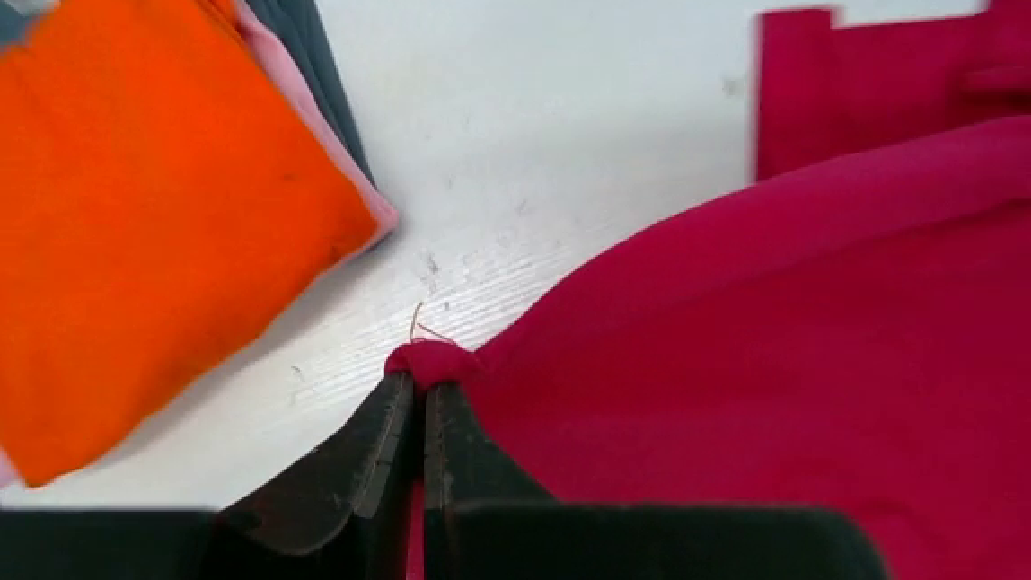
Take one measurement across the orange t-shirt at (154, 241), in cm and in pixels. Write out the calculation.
True size ≈ 18.5 cm
Edge pixels: (6, 48), (237, 349)
Size in pixels = √((237 - 6)² + (349 - 48)²) = 379 px
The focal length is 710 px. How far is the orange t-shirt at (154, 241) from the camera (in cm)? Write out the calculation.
Depth = focal length × true size / size in pixels = 710 × 18.5 / 379 = 34.7 cm
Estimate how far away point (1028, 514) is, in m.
0.316
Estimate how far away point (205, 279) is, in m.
0.325
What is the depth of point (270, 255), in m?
0.324
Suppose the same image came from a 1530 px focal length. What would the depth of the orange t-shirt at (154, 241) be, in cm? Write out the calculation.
Depth = focal length × true size / size in pixels = 1530 × 18.5 / 379 = 74.7 cm
